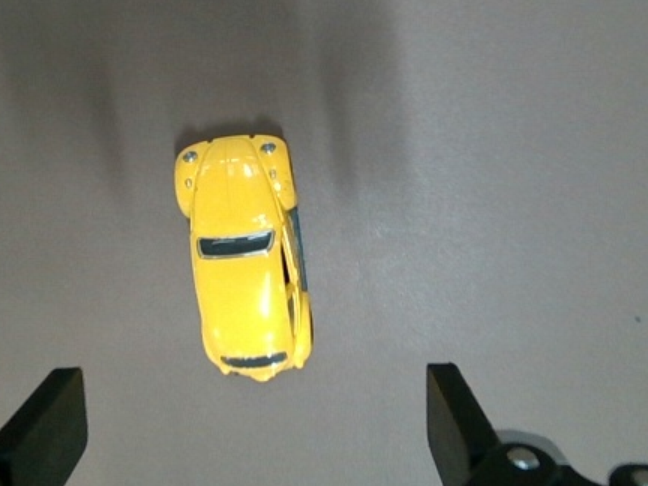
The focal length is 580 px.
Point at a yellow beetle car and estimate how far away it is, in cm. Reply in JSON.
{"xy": [242, 263], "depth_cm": 20.5}
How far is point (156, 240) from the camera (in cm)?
24.5
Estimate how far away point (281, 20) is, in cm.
22.4
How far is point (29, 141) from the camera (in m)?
0.237
